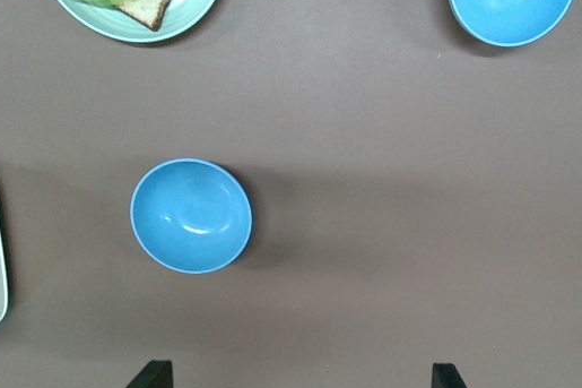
How wide must the gripper open to fit around the blue bowl located at x=189, y=206? Use mm.
~134 mm
What is the distance between the camera and the blue bowl located at x=189, y=206? Use mm.
~533 mm
